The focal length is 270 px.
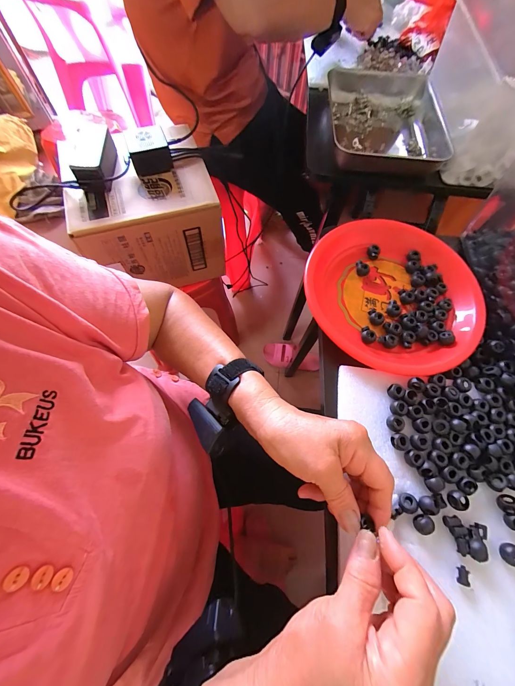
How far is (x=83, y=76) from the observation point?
3.989ft

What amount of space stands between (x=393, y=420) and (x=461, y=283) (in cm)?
23.0

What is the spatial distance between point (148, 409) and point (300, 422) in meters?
0.148

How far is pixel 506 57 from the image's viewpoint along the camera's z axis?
51.5 cm

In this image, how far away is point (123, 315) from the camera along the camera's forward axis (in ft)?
0.879

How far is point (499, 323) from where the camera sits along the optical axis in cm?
34.2

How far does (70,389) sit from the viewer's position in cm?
20.3

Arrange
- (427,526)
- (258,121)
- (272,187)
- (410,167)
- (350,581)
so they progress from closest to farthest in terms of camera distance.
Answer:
(350,581)
(427,526)
(410,167)
(258,121)
(272,187)

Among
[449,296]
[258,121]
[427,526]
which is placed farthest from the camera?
[258,121]

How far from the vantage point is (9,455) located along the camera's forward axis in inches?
6.67

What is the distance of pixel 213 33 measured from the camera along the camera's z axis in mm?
520

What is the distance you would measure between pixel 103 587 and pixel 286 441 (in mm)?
172

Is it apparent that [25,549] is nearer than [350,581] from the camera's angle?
Yes

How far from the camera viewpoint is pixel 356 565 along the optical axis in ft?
0.645

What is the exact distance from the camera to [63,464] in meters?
0.192

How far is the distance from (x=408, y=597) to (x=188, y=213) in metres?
0.589

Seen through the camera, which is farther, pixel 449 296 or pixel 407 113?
pixel 407 113

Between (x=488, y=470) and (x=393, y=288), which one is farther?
(x=393, y=288)

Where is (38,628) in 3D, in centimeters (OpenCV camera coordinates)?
(-13.5, 17.6, 16.4)

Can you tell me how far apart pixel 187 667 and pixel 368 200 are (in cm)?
79.0

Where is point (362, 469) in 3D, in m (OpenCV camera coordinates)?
(0.086, 0.103, 0.218)

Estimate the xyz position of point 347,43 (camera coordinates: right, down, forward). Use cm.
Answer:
(20.4, -68.3, 61.3)

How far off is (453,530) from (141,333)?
36.5 centimetres
